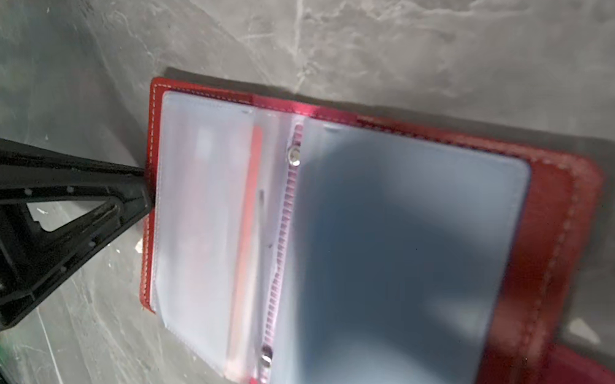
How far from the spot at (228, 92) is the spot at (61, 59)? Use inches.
around 5.9 inches

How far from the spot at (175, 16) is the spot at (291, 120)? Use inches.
around 3.0 inches

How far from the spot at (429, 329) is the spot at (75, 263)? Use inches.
around 5.7 inches

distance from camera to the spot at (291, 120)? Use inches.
around 5.4 inches

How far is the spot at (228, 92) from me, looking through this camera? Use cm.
around 15.2 centimeters

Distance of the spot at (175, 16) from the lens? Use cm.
around 17.0 centimeters

